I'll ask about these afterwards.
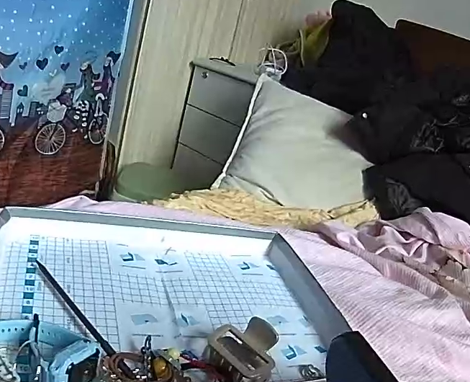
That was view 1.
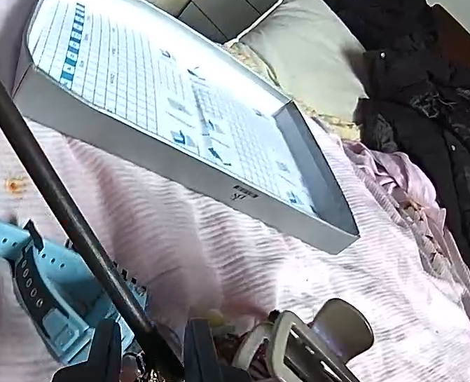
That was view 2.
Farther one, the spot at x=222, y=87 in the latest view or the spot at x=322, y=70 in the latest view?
The spot at x=322, y=70 in the latest view
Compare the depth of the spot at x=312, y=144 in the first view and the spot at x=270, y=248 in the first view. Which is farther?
The spot at x=312, y=144 in the first view
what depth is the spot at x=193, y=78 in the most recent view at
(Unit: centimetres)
About 46.6 centimetres
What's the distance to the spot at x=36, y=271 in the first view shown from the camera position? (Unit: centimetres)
About 40.4 centimetres
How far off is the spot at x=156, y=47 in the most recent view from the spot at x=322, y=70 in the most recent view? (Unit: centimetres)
About 55.9 centimetres
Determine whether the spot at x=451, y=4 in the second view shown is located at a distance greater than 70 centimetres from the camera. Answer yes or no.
Yes
